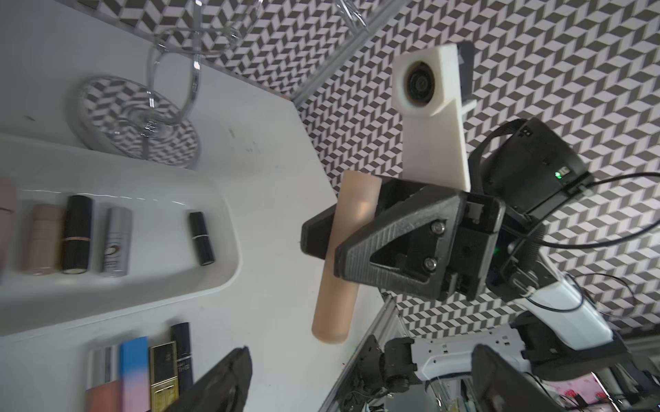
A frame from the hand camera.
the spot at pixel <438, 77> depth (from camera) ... 0.128 m
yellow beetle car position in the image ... Not found
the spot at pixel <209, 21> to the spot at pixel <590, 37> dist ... 0.815 m
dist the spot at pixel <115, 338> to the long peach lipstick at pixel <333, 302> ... 0.298 m
